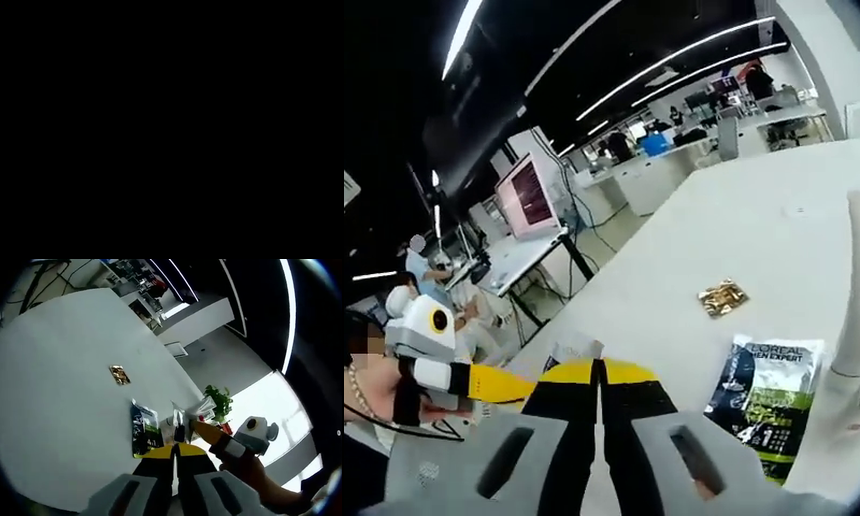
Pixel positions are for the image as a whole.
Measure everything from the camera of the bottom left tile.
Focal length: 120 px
Operator: How far does the potted plant seen at <219, 402> lie from the point of view of this shot, in feet? Format: JSON
Robot: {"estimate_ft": 3.5}
Operator: Tell me the distance from the camera to pixel <169, 342>. Report lengths in feet. Format: JSON
Robot: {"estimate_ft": 9.8}
Operator: How much more distant from the viewpoint is pixel <229, 330> than pixel <230, 394>, in feet? Format: JSON
Robot: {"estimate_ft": 2.7}
Operator: please estimate depth for pixel <247, 379>
Report lengths in feet. Format: JSON
Robot: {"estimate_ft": 8.1}
